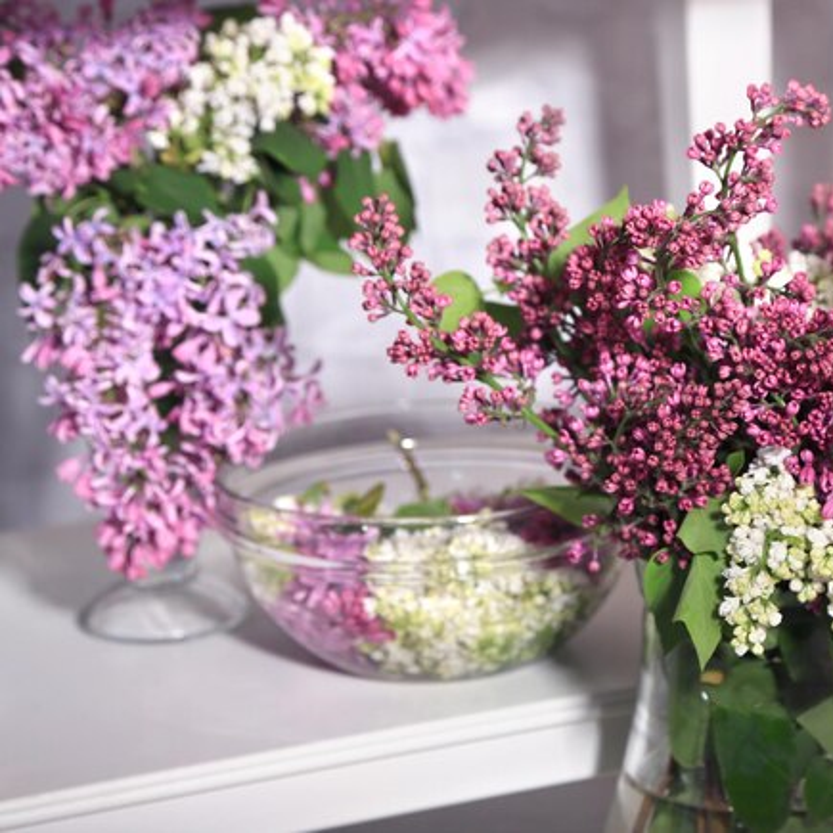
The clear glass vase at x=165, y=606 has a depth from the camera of 1.37 m.
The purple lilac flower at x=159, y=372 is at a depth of 1.26 m.
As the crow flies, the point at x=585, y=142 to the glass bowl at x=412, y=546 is 0.63 m.
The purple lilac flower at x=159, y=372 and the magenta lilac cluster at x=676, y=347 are 0.32 m apart.
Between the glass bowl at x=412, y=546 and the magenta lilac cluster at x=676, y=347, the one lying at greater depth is the glass bowl.
